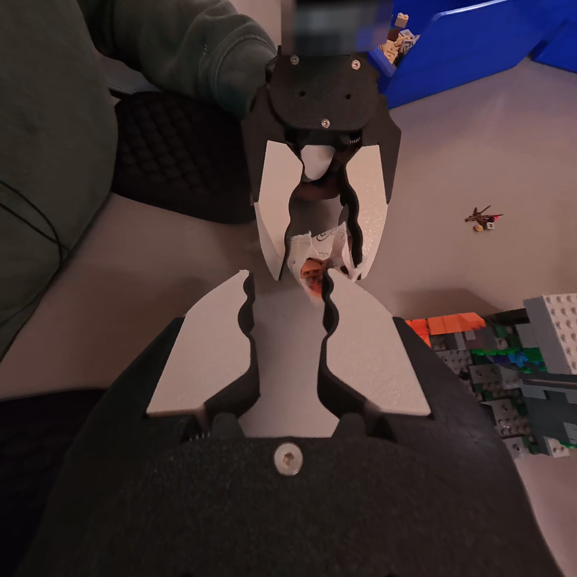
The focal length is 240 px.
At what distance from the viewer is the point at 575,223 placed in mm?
306

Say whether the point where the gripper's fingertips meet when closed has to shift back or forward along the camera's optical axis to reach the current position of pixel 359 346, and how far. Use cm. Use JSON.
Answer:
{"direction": "back", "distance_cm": 6.3}

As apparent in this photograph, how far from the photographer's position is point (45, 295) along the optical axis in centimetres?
21.1

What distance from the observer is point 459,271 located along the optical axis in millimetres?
267

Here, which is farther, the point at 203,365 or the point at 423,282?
the point at 423,282

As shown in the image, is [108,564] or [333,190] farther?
[333,190]

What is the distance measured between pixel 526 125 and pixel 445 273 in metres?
0.282

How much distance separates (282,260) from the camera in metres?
0.168

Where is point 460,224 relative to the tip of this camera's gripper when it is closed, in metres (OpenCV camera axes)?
(0.202, -0.066, 0.140)

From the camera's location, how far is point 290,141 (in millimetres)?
176

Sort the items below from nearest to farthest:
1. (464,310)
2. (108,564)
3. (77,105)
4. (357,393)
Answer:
1. (108,564)
2. (357,393)
3. (77,105)
4. (464,310)

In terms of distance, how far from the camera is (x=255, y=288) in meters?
0.235

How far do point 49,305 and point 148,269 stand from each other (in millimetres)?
84

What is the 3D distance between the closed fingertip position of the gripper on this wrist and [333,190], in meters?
0.117

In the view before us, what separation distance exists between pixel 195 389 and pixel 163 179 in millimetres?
232

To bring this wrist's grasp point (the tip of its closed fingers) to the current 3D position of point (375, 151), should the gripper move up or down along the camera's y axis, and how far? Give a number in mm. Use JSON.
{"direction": "up", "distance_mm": 86}

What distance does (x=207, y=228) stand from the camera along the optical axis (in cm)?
24.5

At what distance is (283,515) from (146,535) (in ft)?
0.074

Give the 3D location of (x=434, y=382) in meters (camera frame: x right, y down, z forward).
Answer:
(0.042, 0.027, 0.069)

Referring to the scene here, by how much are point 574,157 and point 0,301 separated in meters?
0.651

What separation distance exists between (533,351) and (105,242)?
0.390m

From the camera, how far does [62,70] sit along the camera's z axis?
176mm

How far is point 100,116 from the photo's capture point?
209mm

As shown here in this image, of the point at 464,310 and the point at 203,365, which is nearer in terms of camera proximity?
the point at 203,365

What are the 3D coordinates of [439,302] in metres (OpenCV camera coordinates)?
(0.159, 0.015, 0.254)

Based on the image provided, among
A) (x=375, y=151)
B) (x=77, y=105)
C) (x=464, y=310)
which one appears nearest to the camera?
(x=375, y=151)

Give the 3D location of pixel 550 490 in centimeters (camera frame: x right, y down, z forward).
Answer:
(23.6, 18.2, 21.8)
